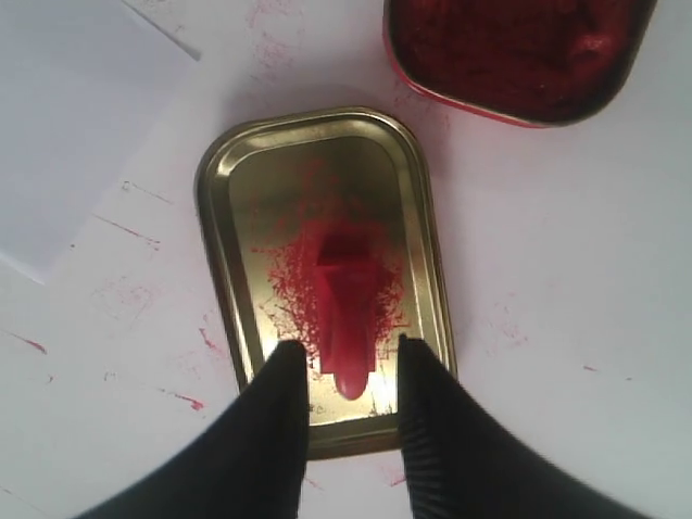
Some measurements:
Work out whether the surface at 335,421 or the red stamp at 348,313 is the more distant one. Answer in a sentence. I think the surface at 335,421.
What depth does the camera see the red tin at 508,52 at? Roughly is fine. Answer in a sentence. It's about 18 cm away.
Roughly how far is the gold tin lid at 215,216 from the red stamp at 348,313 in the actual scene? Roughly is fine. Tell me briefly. ~6 cm
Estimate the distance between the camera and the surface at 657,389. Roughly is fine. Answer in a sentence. The camera is 22 cm from the surface at 657,389.
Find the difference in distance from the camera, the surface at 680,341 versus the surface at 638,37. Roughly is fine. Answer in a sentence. My estimate is 4 cm.
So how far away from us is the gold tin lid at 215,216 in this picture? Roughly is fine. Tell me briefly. Estimated at 20 cm.
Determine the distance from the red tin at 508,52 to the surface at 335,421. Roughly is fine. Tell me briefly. 15 cm or so.
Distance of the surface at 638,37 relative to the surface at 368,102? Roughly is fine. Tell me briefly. Just about 9 cm.
